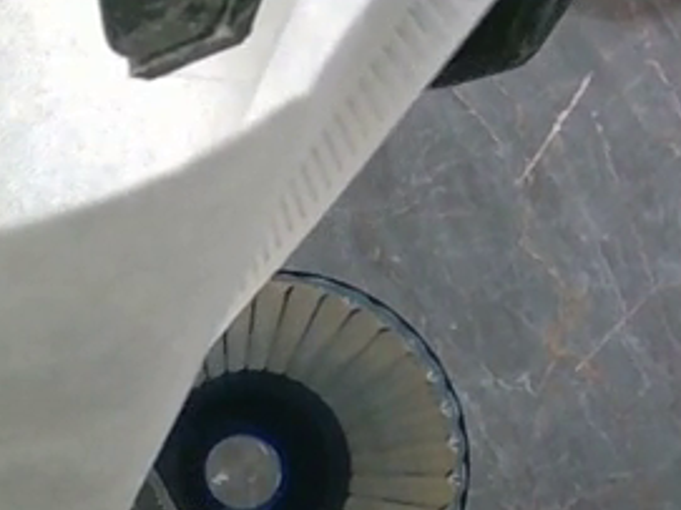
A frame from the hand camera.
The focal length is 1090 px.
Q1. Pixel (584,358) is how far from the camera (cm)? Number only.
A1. 51.7

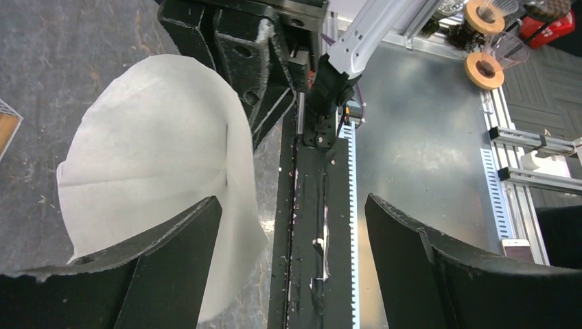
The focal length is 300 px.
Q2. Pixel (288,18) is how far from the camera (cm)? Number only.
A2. 12.6

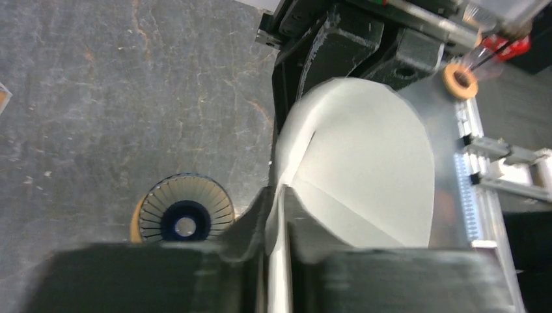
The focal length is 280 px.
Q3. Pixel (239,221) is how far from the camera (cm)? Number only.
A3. 9.6

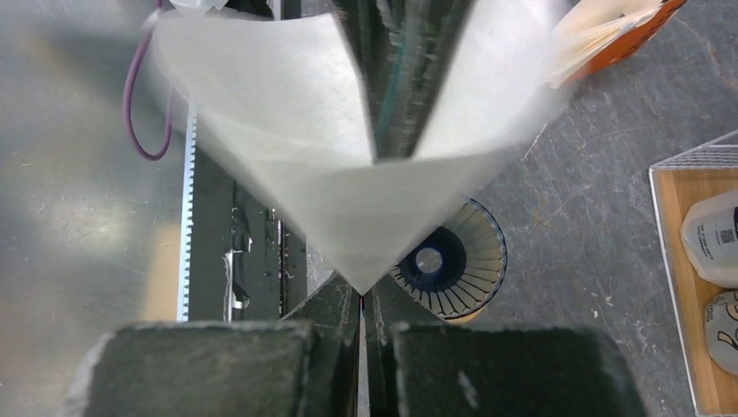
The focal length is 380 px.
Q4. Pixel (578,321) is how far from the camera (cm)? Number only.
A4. 45.4

